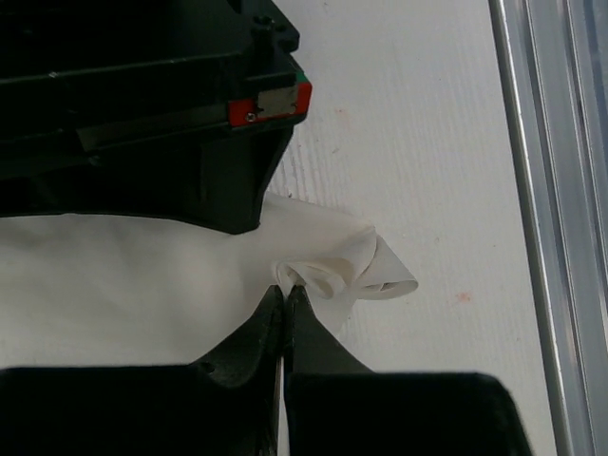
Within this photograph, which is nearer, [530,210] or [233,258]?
[233,258]

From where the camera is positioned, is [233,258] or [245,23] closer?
[245,23]

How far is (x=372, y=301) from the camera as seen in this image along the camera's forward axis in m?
0.19

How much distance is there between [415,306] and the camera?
0.20 meters

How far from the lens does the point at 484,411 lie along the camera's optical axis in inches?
1.23

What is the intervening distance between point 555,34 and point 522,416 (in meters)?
0.23

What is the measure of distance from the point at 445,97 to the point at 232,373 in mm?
187

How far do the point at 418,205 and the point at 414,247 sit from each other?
0.073 ft

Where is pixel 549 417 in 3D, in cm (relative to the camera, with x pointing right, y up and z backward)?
(14.6, -11.4, -22.3)

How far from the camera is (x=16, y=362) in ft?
0.48

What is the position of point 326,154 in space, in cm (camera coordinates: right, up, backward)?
(0.8, 3.8, -18.2)

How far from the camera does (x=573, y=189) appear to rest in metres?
0.22

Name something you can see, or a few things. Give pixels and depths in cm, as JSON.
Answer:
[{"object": "white underwear", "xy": [114, 275], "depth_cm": 15.6}, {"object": "metal rail", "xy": [541, 189], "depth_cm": 21.6}]

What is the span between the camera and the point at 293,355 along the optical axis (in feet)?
0.27

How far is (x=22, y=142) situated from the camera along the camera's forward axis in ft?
0.20

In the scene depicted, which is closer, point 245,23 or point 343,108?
point 245,23

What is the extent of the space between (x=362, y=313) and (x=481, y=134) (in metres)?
0.12

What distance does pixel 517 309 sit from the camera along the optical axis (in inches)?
8.49
